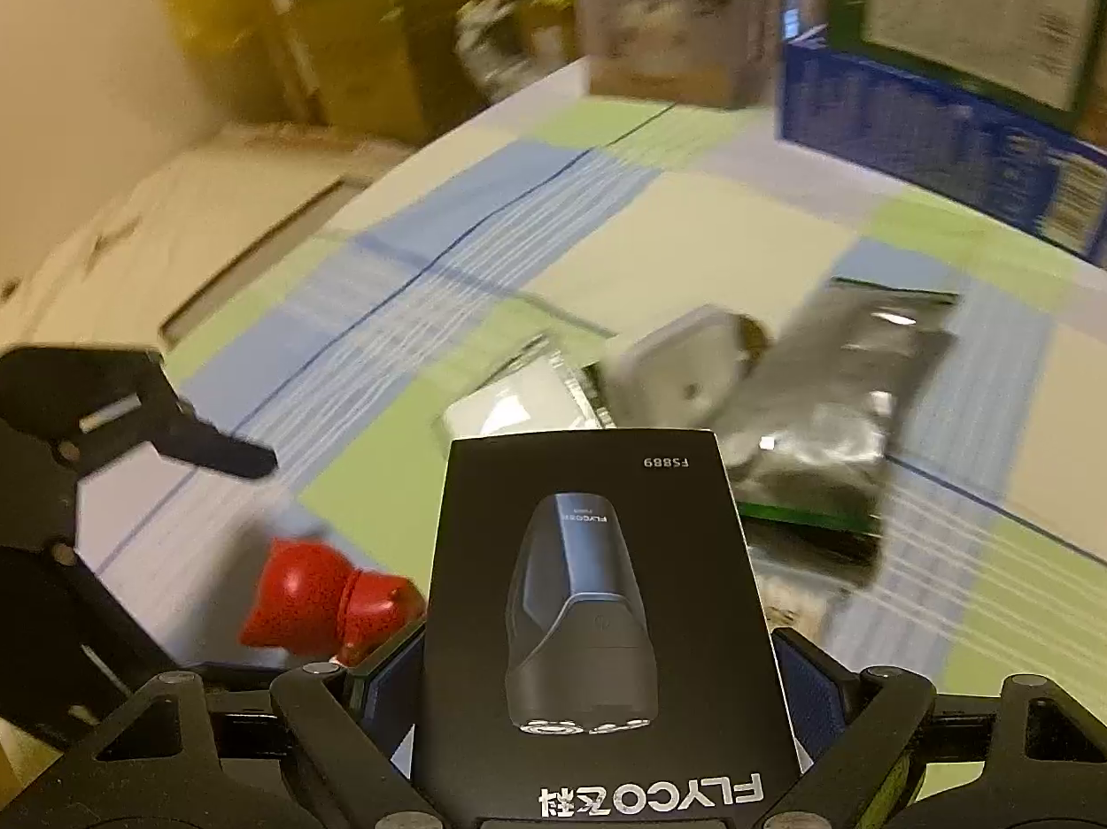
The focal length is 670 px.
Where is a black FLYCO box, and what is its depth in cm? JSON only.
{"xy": [601, 668], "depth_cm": 9.4}
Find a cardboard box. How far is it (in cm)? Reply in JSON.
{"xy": [1014, 168], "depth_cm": 37.1}
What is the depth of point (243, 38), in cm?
106.2
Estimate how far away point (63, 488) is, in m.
0.155
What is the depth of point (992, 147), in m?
0.371
